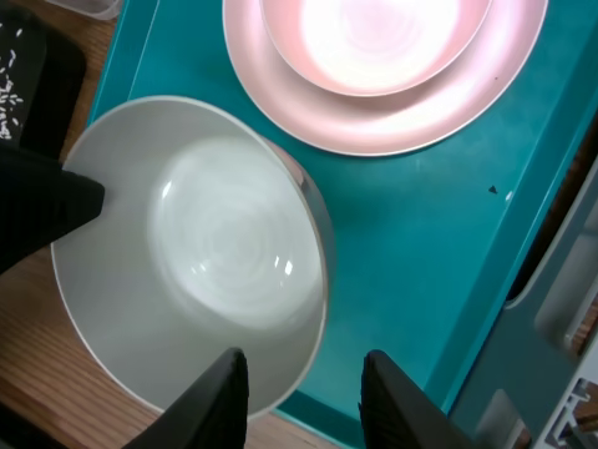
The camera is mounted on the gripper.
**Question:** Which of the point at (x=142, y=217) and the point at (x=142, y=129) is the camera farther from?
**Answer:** The point at (x=142, y=217)

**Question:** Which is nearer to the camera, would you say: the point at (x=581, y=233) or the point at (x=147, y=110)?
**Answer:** The point at (x=147, y=110)

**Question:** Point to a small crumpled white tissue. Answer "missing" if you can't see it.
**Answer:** missing

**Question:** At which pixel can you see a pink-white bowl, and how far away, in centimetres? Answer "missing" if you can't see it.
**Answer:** (x=375, y=31), 24.8 centimeters

